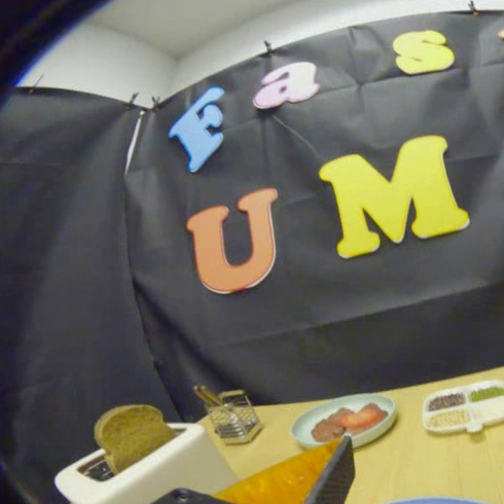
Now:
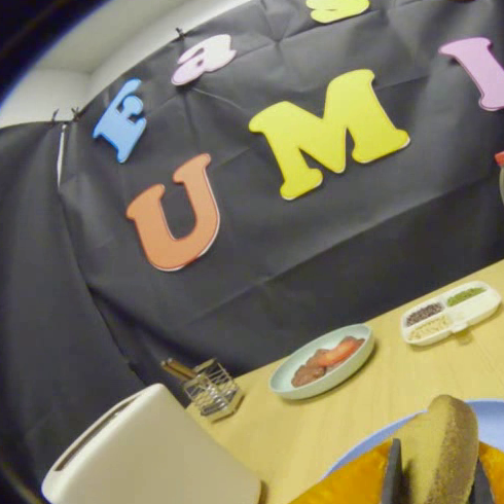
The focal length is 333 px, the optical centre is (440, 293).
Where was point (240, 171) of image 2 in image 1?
[303, 216]
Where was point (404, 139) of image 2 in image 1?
[464, 220]
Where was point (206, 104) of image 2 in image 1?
[282, 136]
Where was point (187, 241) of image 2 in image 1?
[240, 269]
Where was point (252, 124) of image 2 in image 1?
[322, 172]
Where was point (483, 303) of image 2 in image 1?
[502, 407]
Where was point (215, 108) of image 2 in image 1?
[290, 144]
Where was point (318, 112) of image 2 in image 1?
[387, 174]
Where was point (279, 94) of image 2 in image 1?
[353, 145]
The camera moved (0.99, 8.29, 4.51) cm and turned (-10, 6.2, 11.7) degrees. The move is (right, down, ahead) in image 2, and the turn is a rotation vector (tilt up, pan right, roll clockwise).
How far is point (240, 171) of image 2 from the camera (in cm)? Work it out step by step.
Same point in image 1: (303, 216)
Lens distortion: too large to triangulate
Depth ≈ 69.2 cm
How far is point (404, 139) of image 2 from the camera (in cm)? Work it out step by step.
Same point in image 1: (464, 220)
Lens distortion: too large to triangulate
Depth ≈ 75.2 cm
